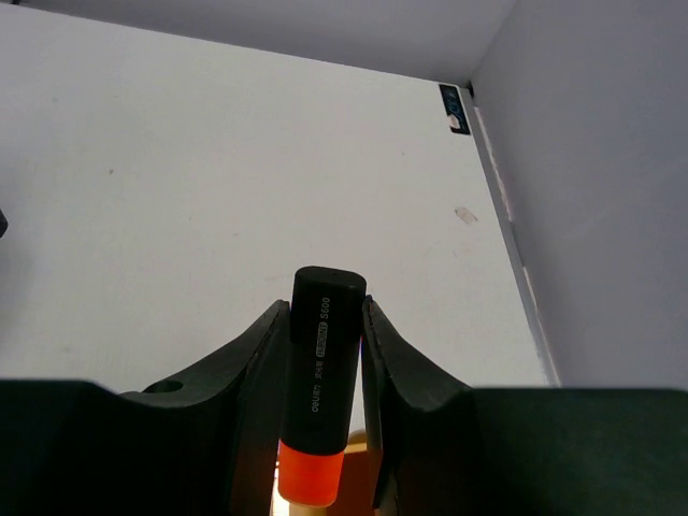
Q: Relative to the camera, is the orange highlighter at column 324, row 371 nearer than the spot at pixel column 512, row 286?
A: Yep.
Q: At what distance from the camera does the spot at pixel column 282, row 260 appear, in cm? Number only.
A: 47
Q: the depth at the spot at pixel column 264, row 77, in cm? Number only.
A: 60
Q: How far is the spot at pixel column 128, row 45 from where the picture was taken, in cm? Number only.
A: 56
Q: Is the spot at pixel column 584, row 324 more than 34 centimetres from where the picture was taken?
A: Yep.
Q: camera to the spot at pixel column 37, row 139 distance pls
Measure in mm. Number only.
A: 457
